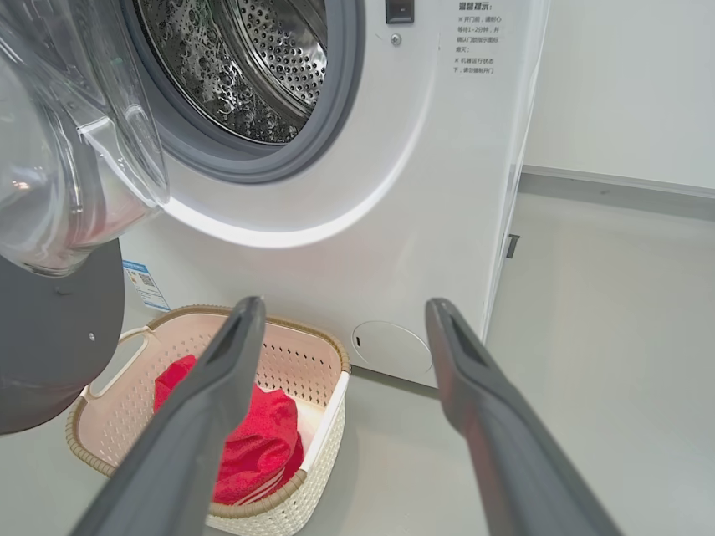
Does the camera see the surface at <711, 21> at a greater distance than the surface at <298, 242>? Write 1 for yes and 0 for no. 1
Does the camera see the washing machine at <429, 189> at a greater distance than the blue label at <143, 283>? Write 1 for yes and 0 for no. 0
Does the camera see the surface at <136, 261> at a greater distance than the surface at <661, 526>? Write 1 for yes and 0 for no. 1
